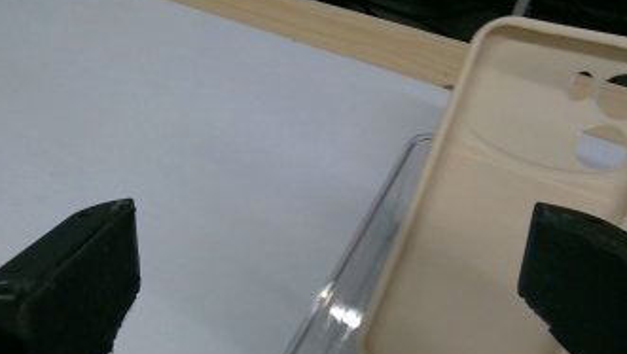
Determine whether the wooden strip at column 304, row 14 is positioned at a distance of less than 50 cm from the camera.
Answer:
Yes.
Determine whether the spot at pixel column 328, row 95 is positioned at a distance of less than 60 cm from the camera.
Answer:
Yes.
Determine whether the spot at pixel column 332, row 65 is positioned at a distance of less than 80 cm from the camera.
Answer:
Yes.
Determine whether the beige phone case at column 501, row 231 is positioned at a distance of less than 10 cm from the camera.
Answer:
No.
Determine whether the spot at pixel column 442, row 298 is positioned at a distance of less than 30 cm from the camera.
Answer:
Yes.
